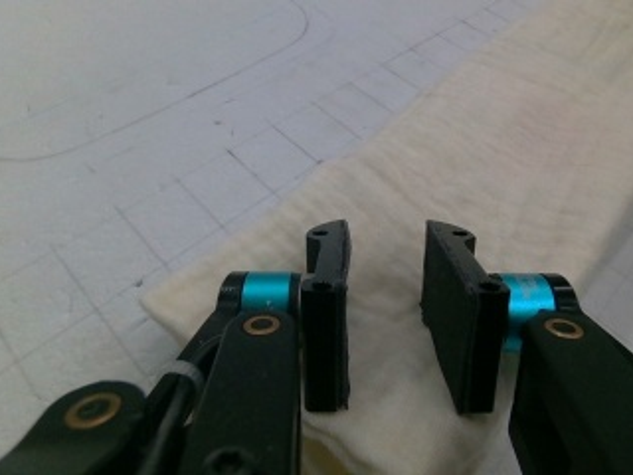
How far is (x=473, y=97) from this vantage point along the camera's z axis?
0.166 metres

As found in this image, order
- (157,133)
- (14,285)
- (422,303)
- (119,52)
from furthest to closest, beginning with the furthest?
(119,52) → (157,133) → (14,285) → (422,303)

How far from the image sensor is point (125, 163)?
0.475 ft

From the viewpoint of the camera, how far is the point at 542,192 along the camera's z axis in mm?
132

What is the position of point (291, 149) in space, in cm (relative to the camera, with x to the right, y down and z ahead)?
(-0.8, -3.1, 15.1)

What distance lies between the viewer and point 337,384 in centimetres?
8.2

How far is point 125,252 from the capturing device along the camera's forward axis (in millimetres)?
126

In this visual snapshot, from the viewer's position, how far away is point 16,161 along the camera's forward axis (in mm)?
144

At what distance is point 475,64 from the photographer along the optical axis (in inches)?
7.01

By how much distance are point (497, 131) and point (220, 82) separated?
0.108 m

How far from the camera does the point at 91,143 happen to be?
14.9 cm

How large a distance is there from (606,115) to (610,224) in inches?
2.54

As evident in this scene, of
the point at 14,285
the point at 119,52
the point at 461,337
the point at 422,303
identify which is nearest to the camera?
the point at 461,337

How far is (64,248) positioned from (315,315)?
0.087m

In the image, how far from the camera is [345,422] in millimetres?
86

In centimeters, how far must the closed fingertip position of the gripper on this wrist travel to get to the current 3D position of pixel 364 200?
2.4

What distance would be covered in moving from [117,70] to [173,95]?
0.028 m

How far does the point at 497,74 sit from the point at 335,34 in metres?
0.073

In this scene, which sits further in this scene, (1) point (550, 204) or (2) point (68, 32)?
(2) point (68, 32)

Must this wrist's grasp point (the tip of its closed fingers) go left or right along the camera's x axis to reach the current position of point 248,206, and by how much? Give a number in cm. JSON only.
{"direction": "left", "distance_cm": 3.8}

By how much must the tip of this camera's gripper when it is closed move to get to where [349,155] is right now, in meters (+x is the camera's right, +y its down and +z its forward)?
(-0.006, -0.035, 0.030)

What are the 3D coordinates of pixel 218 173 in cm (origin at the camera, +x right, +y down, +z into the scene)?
(-3.2, -2.1, 14.4)

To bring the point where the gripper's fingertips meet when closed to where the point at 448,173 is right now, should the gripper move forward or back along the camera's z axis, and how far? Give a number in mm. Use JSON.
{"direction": "forward", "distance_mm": 24}

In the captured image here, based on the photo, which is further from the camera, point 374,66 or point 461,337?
point 374,66

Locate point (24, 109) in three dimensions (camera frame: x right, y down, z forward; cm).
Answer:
(-10.2, -4.5, 15.7)

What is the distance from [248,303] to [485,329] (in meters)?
0.043

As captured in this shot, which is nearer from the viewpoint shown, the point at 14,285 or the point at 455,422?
the point at 455,422
